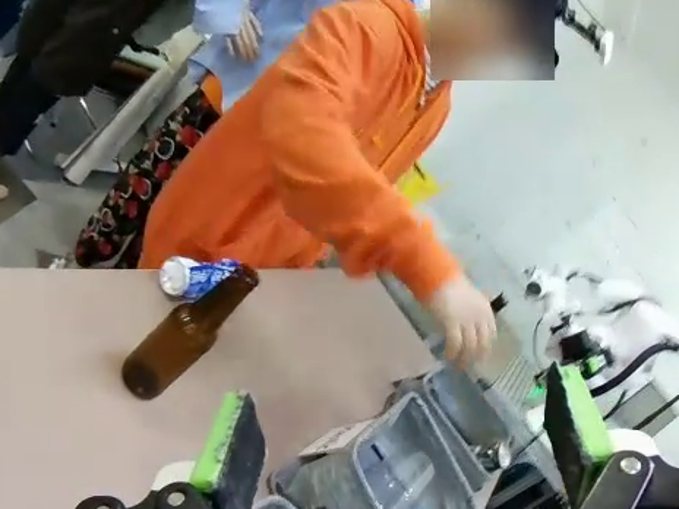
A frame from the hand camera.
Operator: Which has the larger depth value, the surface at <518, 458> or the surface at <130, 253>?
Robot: the surface at <518, 458>
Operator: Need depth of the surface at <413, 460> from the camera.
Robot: about 78 cm
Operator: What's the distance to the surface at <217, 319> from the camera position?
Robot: about 49 cm
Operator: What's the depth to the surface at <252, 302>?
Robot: about 83 cm
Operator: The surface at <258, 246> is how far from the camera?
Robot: about 93 cm
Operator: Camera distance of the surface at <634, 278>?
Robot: about 315 cm
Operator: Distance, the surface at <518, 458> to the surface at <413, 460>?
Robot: about 144 cm
